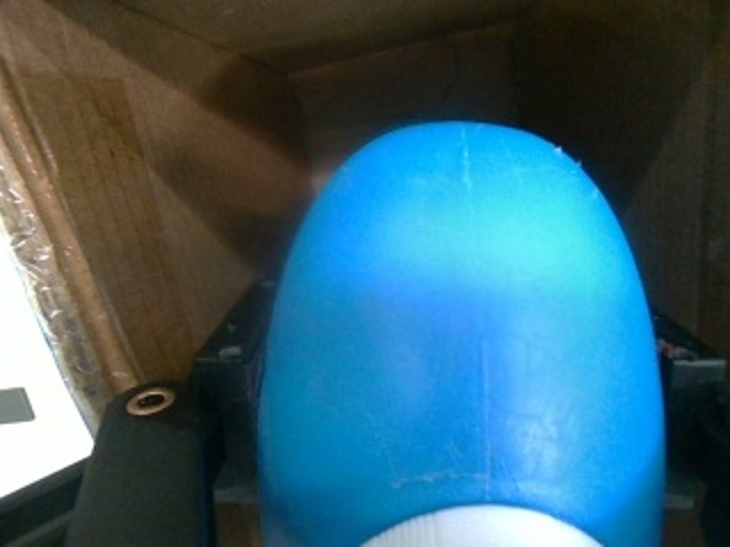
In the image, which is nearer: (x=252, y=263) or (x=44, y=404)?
(x=252, y=263)

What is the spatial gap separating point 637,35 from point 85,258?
0.114 m

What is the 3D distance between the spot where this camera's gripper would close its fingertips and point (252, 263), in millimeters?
50

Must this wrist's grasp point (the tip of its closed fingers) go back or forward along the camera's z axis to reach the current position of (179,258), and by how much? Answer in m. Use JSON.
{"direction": "back", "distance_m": 0.019}

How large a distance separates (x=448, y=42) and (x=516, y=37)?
26 mm

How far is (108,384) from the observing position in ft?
0.210

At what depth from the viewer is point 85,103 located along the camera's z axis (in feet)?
0.239

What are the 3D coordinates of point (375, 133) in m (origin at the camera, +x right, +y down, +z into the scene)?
(0.004, -0.059, 0.207)

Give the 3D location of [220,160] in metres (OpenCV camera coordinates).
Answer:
(-0.034, -0.027, 0.119)

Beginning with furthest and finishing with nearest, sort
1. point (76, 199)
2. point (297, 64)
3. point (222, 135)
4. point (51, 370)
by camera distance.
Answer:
point (51, 370) → point (297, 64) → point (222, 135) → point (76, 199)

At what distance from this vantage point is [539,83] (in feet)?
0.564

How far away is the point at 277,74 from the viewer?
0.182 meters

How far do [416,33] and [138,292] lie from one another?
0.143 meters

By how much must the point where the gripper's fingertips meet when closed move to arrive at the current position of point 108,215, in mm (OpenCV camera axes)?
(-52, -16, -38)

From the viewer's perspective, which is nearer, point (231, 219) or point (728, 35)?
point (728, 35)

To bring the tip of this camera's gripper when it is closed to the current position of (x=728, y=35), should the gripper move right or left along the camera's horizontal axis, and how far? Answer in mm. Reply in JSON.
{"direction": "right", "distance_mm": 44}

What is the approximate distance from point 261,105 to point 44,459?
0.874ft

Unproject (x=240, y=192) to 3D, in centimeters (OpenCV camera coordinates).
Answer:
(-3.2, -2.1, 13.0)

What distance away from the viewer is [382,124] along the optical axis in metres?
0.206

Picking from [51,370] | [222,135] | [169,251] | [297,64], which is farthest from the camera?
[51,370]

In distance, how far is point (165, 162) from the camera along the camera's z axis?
9.3 centimetres

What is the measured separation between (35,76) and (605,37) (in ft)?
0.393

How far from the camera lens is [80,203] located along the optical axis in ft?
0.227

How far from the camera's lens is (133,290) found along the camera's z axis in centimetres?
7.9

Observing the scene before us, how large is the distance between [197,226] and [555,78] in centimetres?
12.1

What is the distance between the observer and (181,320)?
0.081 metres

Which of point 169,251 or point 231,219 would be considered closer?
point 169,251
